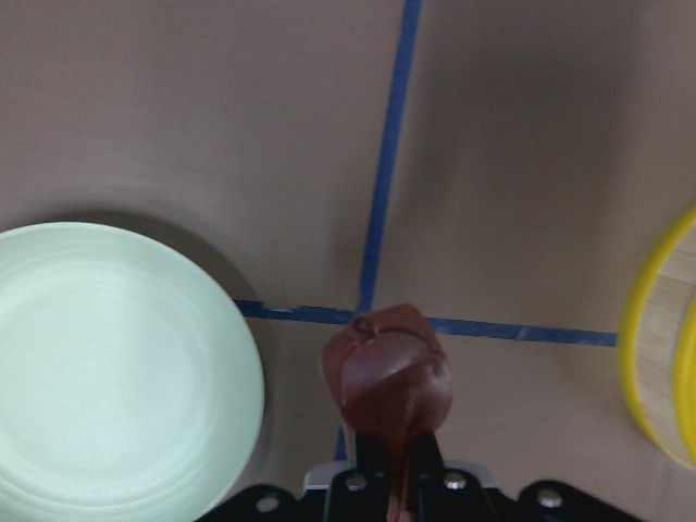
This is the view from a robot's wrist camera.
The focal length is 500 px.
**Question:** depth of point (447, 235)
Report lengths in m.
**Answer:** ~0.315 metres

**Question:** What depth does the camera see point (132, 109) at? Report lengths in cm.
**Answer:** ~27.9 centimetres

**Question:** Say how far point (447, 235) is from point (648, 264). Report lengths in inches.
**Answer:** ~5.3 inches

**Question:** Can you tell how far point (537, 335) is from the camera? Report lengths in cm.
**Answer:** ~33.5 centimetres

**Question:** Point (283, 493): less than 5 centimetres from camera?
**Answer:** no

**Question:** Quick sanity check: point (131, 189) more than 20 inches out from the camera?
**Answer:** no

